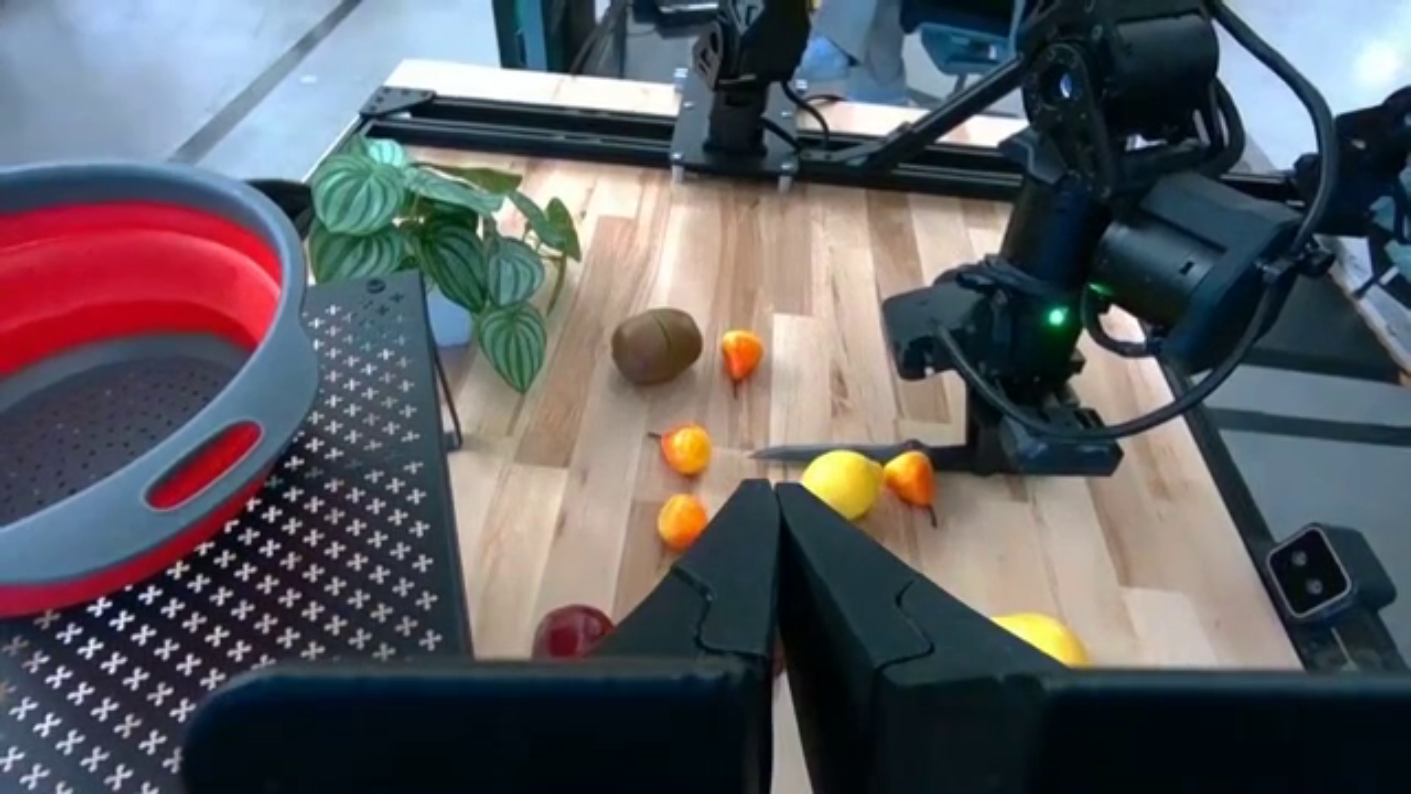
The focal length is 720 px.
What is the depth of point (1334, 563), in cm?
43.9
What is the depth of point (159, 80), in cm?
244.6
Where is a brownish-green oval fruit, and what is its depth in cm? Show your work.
Position in the image: (658, 334)
Endpoints: (616, 361), (698, 328)
Apparent span = √((698 - 616)² + (361 - 328)²) = 88 px
Real span ≈ 6.4 cm
Depth = focal length · real span / apparent span = 720 · 6.4 / 88 = 52.4 cm
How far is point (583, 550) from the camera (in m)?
0.435
